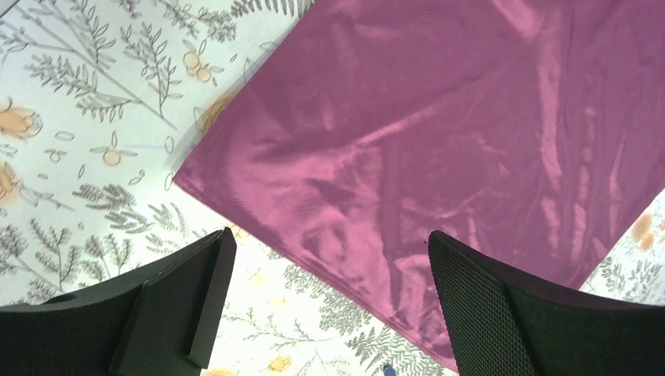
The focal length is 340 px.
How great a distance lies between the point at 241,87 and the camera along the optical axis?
0.22 meters

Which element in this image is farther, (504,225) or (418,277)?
(504,225)

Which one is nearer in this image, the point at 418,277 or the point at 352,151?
the point at 352,151

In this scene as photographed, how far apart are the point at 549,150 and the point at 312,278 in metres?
0.28

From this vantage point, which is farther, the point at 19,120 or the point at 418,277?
the point at 418,277

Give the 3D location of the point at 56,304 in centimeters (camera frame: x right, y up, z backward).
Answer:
(-5.4, -2.2, -6.5)

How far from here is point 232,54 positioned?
21.3 cm

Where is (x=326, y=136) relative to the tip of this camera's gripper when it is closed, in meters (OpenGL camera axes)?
(-0.004, 0.060, -0.104)

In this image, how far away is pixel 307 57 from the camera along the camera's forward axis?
0.757 ft

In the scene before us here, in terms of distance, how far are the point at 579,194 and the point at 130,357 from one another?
461mm

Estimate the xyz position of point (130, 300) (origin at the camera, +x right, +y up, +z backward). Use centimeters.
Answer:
(-4.6, -2.4, -7.5)

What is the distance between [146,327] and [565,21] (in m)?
0.39

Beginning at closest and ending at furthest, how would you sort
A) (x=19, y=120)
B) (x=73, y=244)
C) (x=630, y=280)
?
(x=19, y=120), (x=73, y=244), (x=630, y=280)

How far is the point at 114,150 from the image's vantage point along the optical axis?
0.672ft

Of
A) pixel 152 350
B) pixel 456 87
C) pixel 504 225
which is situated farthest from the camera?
pixel 504 225

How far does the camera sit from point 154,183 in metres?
0.22

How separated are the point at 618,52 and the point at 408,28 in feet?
0.84

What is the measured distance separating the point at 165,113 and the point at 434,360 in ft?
1.22

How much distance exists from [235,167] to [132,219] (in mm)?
75

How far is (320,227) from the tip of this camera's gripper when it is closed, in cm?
12.6

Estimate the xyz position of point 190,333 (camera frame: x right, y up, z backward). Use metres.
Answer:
(-0.045, -0.044, -0.105)

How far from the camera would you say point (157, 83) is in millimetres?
202

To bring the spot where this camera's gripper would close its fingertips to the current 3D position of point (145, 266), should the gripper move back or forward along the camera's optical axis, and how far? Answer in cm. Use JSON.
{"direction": "back", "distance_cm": 5.1}

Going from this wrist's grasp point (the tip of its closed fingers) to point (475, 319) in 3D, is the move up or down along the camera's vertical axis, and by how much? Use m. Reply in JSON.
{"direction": "down", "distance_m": 0.019}

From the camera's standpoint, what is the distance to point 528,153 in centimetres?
33.9

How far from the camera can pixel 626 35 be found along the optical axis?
0.34m

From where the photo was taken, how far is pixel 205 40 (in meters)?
0.20
